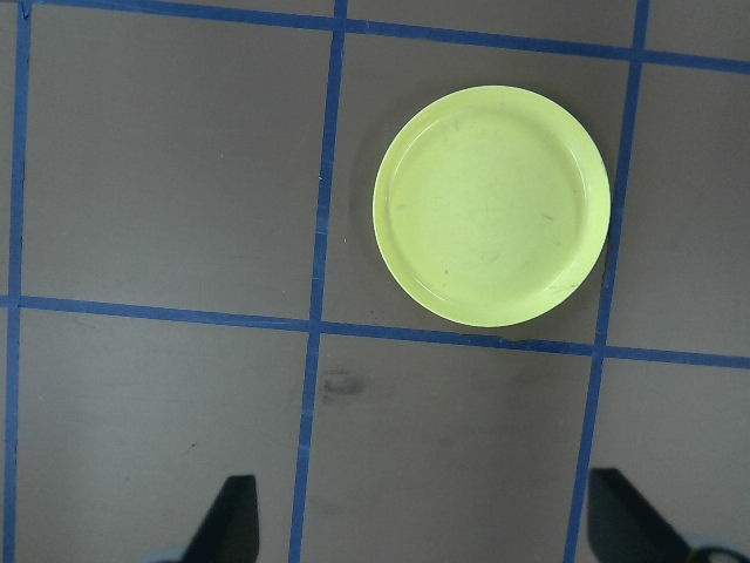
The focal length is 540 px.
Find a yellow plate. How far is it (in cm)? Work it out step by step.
Location: (490, 202)
Edges: (491, 86), (491, 325)
Apparent size = 325 − 86 = 239 px
True size ≈ 18.6 cm
Distance = focal length × true size ÷ apparent size = 540 × 18.6 ÷ 239 = 42.0 cm
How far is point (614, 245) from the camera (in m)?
0.443
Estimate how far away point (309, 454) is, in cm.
45.8
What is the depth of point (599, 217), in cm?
42.8
